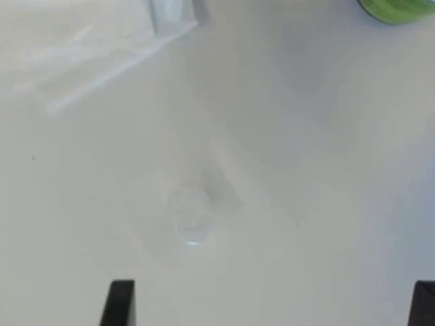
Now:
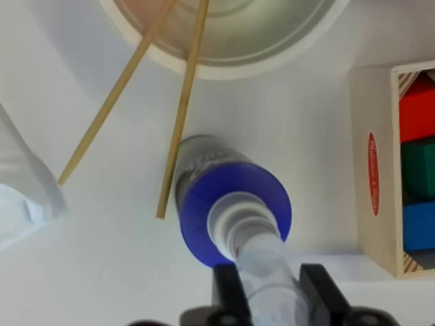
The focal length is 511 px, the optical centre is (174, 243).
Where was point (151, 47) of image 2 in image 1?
out of view
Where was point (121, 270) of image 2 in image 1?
[276, 113]
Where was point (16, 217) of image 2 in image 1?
[139, 23]
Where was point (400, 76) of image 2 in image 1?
out of view
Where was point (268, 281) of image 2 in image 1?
moved
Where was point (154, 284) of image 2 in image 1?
[321, 136]
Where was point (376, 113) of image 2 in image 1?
out of view
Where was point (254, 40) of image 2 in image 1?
out of view
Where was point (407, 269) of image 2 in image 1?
out of view
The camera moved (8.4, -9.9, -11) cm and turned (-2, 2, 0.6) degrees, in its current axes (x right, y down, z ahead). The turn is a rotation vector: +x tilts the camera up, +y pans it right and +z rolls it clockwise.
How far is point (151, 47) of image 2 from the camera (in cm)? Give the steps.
Same point in image 1: out of view, so can't triangulate
Depth ≈ 28.1 cm
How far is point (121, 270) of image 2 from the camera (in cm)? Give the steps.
Same point in image 1: (276, 113)
Lens distortion: small
Without the rotation = (276, 113) rotated by (2, -2, -0.6) degrees = (257, 94)
Disparity in y = 94 - 270 = -176 px
Pixels from centre = 94 - 243 = -149 px
Depth = (focal length × move down - pixels from centre × move ahead) / disparity = (511 × (-9.9) - (-149) × (-11)) / (-176) = (-5058.9 - 1639) / (-176) = -6697.9 / (-176) = 38.1 cm
